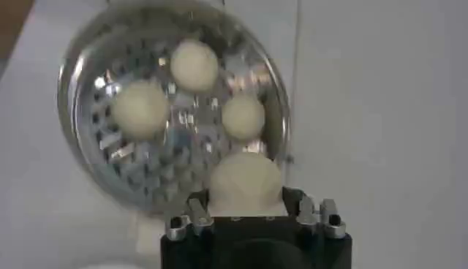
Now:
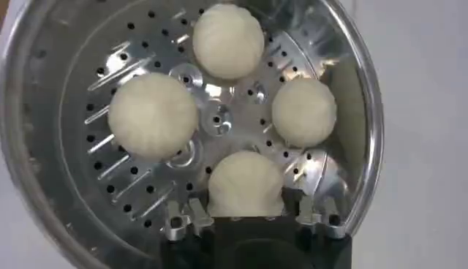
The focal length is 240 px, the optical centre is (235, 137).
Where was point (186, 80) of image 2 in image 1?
[164, 89]
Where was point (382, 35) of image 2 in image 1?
[313, 71]
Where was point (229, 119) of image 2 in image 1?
[192, 118]
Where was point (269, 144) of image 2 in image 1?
[219, 136]
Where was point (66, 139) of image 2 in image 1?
[79, 118]
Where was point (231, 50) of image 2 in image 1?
[196, 71]
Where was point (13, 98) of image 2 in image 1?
[63, 85]
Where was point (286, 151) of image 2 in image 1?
[231, 143]
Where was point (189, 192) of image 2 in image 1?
[160, 163]
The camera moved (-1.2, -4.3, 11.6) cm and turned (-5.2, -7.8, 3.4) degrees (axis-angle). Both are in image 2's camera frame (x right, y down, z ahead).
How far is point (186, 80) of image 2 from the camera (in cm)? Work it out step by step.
Same point in image 1: (164, 89)
Lens distortion: small
With the camera's turn undone = (164, 89) rotated by (5.2, 7.8, -3.4) degrees = (194, 71)
Disparity in y = 71 - 80 = -9 px, too small to triangulate
Depth ≈ 24.7 cm
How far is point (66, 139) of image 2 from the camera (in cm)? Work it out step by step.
Same point in image 1: (79, 118)
Lens distortion: small
With the camera's turn undone = (79, 118) rotated by (5.2, 7.8, -3.4) degrees = (119, 106)
Disparity in x = 119 - 66 = 53 px
Pixels from centre = 119 - 235 = -116 px
Depth = (focal length * move right - pixels from centre * move ahead) / disparity = (240 * (-1.2) - (-116) * 11.6) / 53 = (-288 - (-1345.6)) / 53 = 1057.6 / 53 = 20.0 cm
